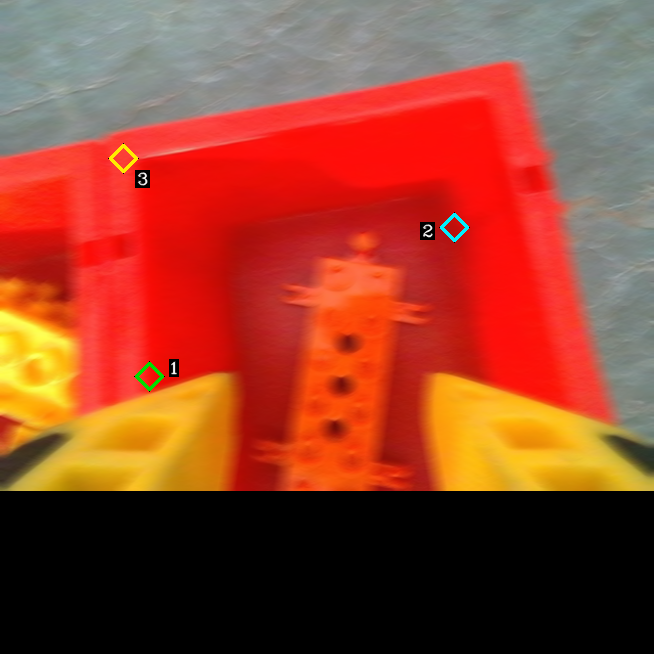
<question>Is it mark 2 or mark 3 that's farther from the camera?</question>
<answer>mark 2</answer>
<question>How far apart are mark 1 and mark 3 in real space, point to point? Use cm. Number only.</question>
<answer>6.1</answer>
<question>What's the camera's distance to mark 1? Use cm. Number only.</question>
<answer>10.2</answer>
